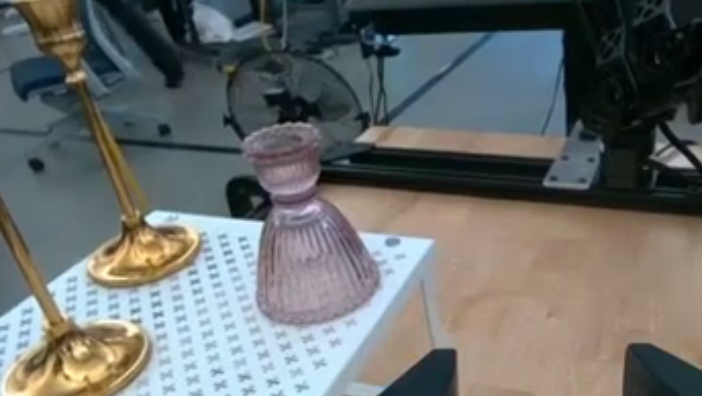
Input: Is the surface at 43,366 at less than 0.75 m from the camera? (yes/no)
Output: yes
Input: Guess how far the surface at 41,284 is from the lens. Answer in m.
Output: Close to 0.337 m.
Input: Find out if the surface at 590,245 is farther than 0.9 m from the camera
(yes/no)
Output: no
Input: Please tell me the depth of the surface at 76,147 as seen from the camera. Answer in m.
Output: Looks like 3.824 m.
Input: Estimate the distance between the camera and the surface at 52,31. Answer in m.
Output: It's roughly 0.373 m from the lens.
